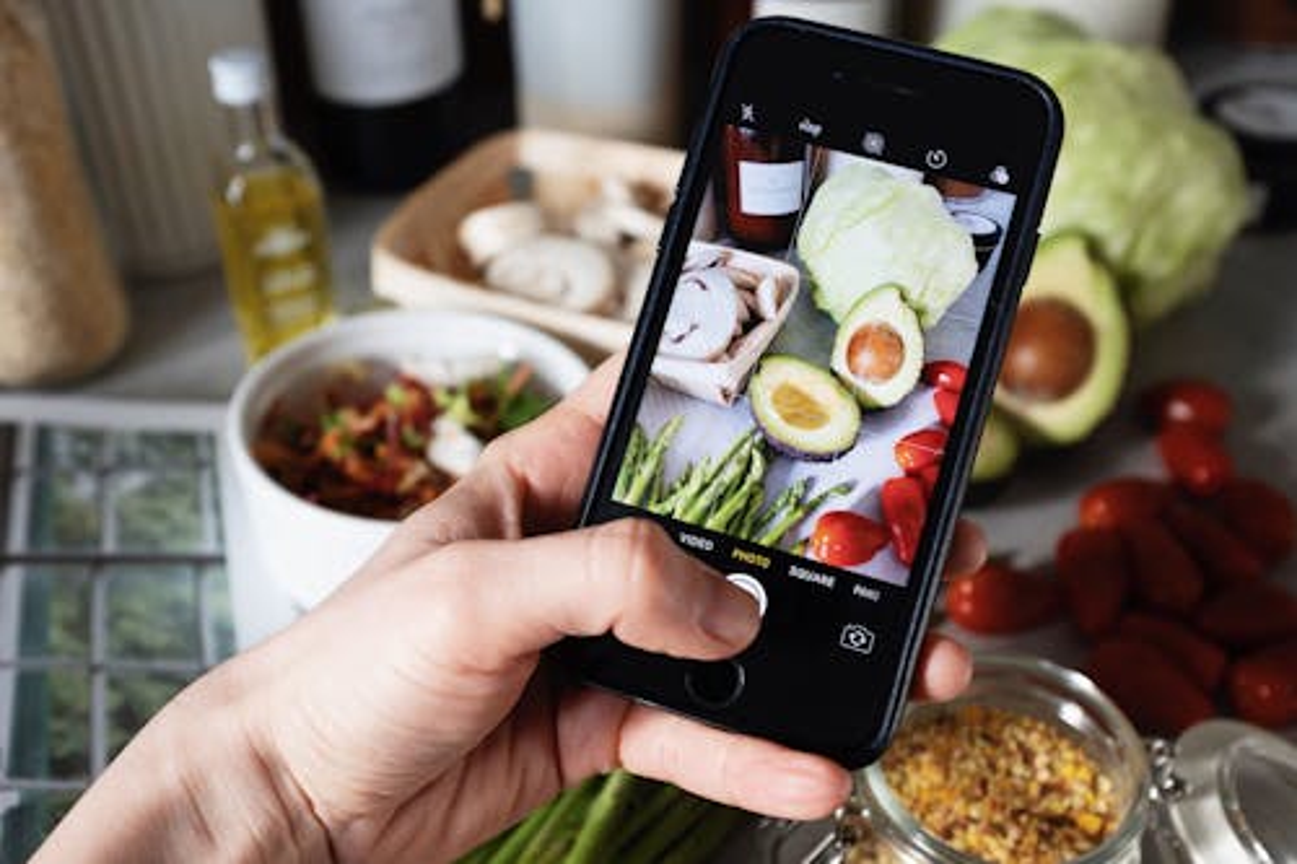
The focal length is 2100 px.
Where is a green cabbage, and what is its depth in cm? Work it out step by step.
Pixel: (1124, 156)
Endpoints: (1020, 9), (1210, 284)
Size in the image = √((1210 − 1020)² + (284 − 9)²) = 334 px
Physical size ≈ 15.5 cm
Depth = focal length × physical size ÷ size in the image = 2100 × 15.5 ÷ 334 = 97.5 cm
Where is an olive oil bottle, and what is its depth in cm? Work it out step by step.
Pixel: (268, 214)
Endpoints: (239, 48), (286, 341)
Size in the image = √((286 − 239)² + (341 − 48)²) = 297 px
Physical size ≈ 14.1 cm
Depth = focal length × physical size ÷ size in the image = 2100 × 14.1 ÷ 297 = 99.7 cm
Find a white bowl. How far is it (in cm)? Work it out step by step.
Pixel: (304, 361)
Endpoints: (250, 530), (483, 315)
Size in the image = √((483 − 250)² + (530 − 315)²) = 317 px
Physical size ≈ 13.4 cm
Depth = focal length × physical size ÷ size in the image = 2100 × 13.4 ÷ 317 = 88.8 cm
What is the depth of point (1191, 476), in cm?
92.3
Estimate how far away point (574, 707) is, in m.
0.715
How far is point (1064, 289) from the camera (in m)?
0.930
